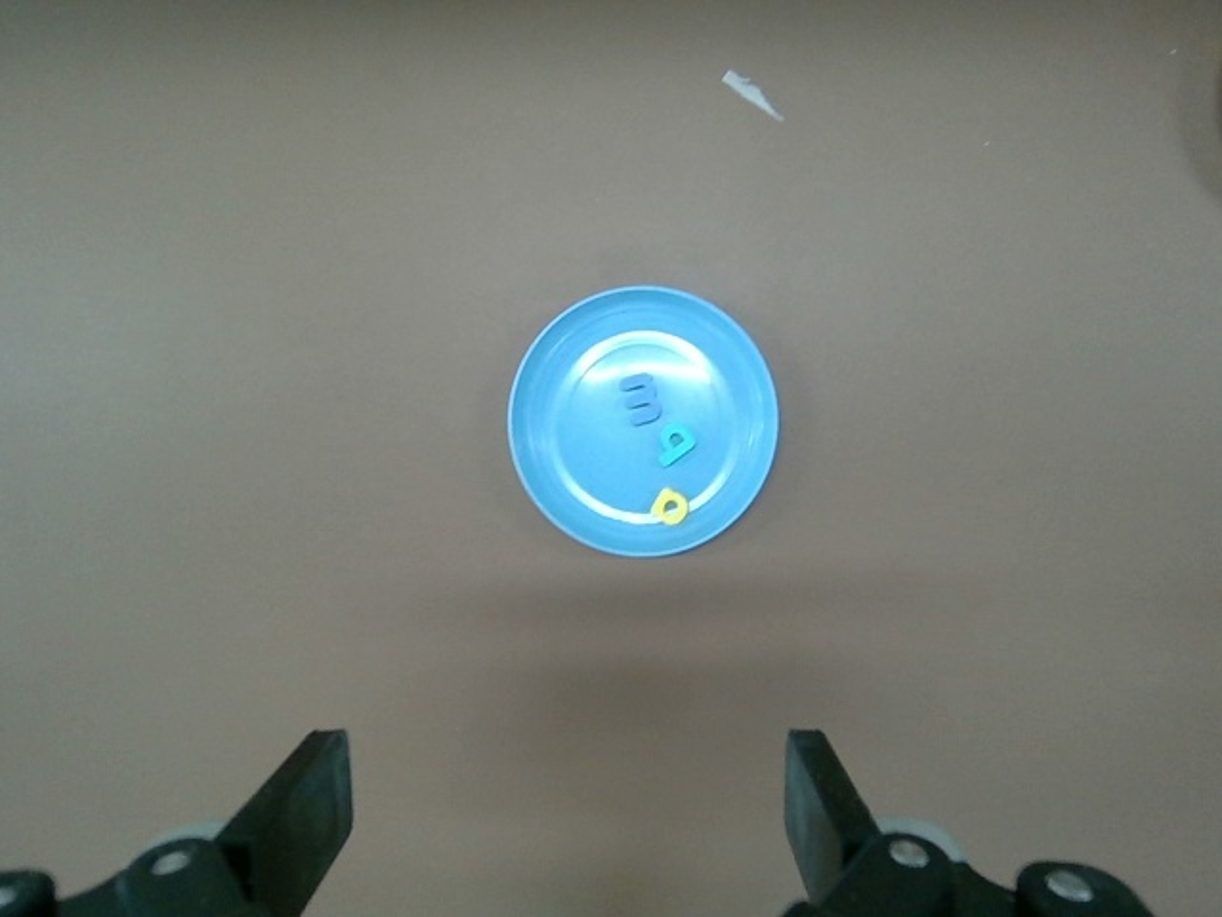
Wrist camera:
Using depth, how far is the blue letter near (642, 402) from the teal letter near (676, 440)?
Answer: ~4 centimeters
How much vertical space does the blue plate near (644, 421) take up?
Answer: ~2 centimeters
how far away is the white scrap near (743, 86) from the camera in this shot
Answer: ~54 centimeters
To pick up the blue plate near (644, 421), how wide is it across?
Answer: ~20 centimeters
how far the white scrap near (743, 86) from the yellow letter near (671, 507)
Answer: ~31 centimeters
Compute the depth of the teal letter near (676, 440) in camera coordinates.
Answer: ~56 centimeters
